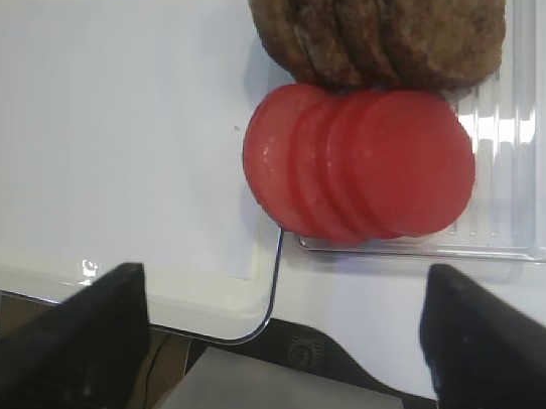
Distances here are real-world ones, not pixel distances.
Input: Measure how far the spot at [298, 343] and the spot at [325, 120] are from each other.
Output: 16.2 cm
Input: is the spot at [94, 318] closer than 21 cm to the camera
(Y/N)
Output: Y
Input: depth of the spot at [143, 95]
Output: 36.1 cm
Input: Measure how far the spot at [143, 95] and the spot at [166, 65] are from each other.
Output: 2.7 cm
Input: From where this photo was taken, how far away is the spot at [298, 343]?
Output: 33.8 cm
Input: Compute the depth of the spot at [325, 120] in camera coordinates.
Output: 25.7 cm
